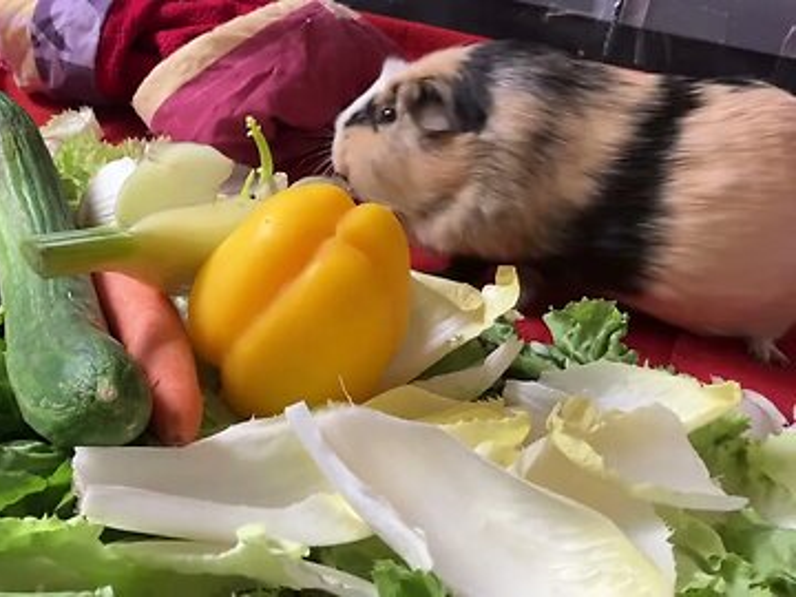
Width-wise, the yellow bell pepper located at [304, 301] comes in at 8 cm.
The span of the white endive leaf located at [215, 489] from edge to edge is 4 cm.
